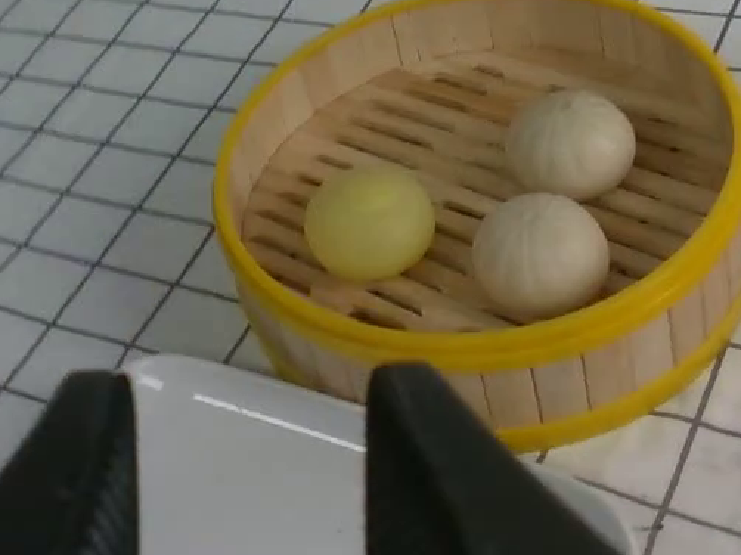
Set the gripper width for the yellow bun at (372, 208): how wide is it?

roughly 5.4 cm

